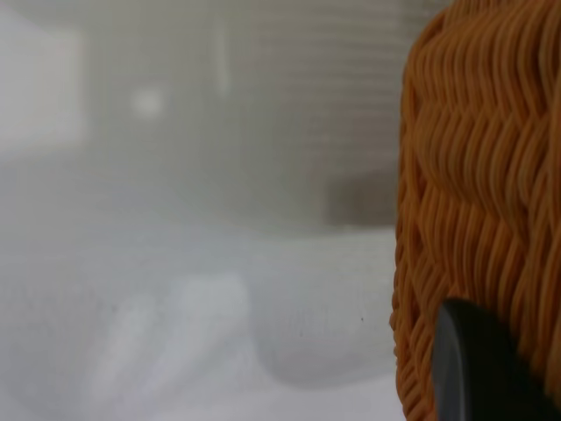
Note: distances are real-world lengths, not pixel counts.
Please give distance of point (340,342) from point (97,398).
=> about 108 mm
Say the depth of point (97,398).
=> about 223 mm
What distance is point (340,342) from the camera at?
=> about 252 mm
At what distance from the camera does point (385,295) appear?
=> about 252 mm
